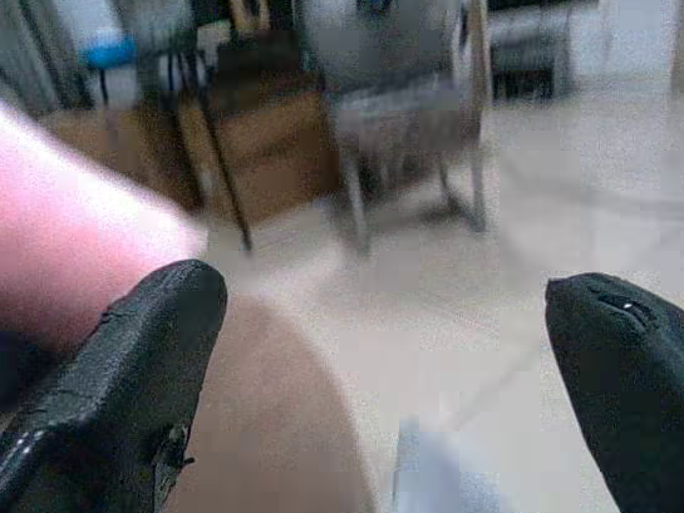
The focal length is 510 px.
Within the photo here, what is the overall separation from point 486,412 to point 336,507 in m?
0.586

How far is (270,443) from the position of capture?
0.439 m

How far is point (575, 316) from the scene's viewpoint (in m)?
0.089

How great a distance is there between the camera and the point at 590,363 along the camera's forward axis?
0.085 metres

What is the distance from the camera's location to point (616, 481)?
8.1cm

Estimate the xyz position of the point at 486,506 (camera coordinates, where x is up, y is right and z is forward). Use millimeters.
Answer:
(-200, 115, 412)

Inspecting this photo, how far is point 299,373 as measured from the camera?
0.528 meters

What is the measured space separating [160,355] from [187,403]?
0.016 m

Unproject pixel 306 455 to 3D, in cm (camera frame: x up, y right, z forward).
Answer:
(-16.8, -3.0, 43.2)

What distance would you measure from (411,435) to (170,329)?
43.9cm

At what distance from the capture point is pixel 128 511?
6.8 centimetres

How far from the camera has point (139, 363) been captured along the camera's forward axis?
68mm

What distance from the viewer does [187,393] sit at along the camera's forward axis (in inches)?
3.30

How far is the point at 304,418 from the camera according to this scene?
1.537ft

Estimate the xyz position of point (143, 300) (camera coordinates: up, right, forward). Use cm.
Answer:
(-0.7, -3.1, 7.9)
